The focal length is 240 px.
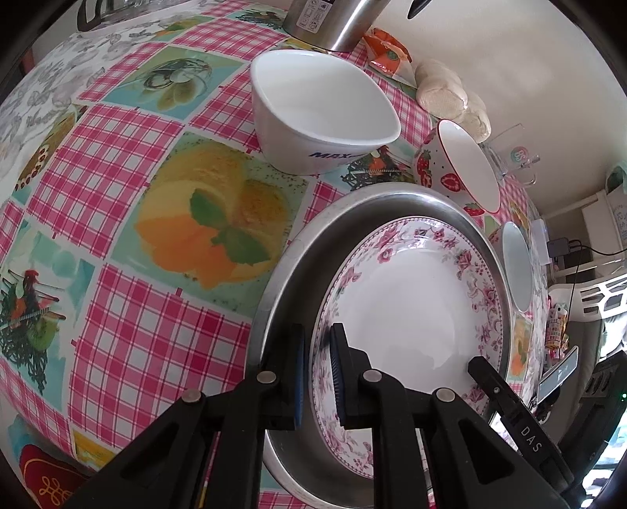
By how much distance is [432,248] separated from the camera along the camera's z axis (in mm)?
164

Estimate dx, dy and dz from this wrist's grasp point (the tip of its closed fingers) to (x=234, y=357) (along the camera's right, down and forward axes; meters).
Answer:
(-0.050, 0.022, 0.012)

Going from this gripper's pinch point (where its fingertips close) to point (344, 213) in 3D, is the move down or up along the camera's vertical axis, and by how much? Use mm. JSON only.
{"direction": "up", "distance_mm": 64}

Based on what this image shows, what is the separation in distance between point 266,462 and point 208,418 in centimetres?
4.9

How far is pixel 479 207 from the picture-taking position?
18.0 centimetres

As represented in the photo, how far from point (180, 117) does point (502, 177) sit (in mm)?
532

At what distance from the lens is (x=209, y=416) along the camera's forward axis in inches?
2.46

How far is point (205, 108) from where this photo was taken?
0.164 metres

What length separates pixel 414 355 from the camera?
15.7 centimetres

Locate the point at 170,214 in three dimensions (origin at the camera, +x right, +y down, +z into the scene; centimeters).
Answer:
(-9.8, -3.8, 14.3)

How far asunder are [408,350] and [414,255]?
2.69 inches

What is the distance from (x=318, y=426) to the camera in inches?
3.93

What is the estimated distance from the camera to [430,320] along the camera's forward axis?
165 millimetres

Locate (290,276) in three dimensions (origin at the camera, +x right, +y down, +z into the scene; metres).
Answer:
(-0.010, 0.003, 0.106)

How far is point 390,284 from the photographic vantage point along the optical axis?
0.510ft

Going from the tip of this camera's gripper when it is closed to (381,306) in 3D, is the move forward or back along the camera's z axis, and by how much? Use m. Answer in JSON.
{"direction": "forward", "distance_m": 0.021}

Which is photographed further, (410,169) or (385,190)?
(410,169)

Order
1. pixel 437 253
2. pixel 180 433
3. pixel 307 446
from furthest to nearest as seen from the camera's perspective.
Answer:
pixel 437 253 → pixel 307 446 → pixel 180 433

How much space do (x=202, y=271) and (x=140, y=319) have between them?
0.177ft

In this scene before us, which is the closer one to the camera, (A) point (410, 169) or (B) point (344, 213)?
(B) point (344, 213)

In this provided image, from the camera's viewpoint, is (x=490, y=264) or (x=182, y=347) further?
(x=490, y=264)

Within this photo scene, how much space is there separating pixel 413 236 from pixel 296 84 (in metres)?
0.164

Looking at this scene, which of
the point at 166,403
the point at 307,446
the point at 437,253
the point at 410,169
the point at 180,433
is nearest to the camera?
the point at 180,433

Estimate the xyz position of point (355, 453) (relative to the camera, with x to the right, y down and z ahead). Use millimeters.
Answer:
(26, 109, 111)

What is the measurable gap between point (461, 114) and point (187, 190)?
1.296ft

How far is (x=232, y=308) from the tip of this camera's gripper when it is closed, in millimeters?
55

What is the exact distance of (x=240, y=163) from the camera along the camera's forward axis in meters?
0.168
